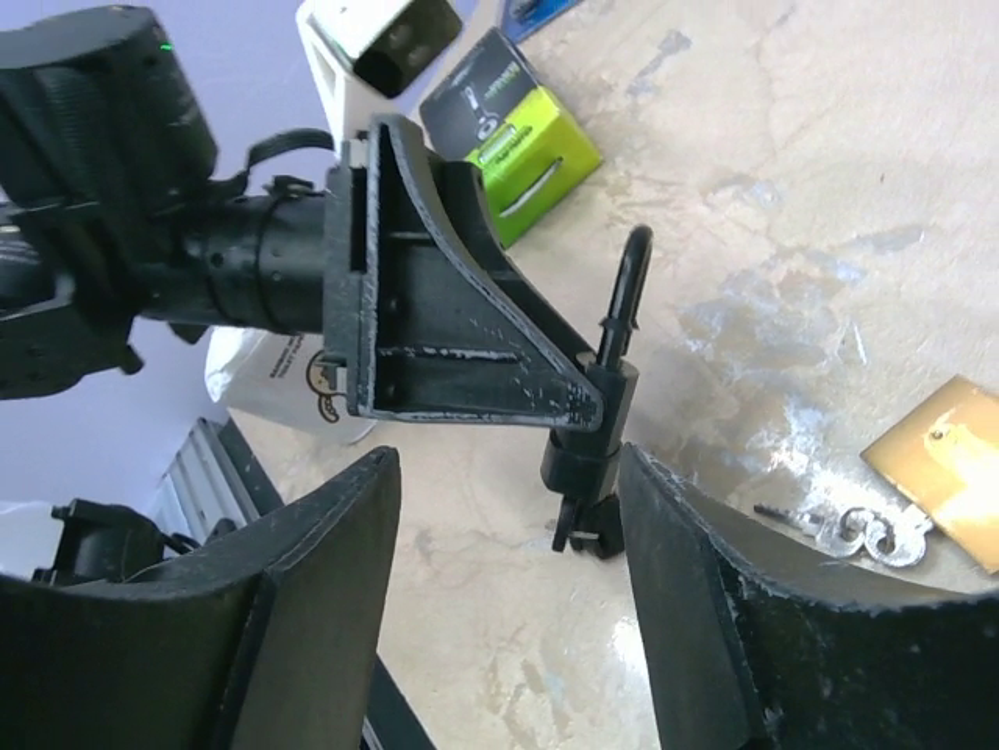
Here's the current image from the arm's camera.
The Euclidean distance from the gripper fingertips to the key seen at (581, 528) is 110 mm.
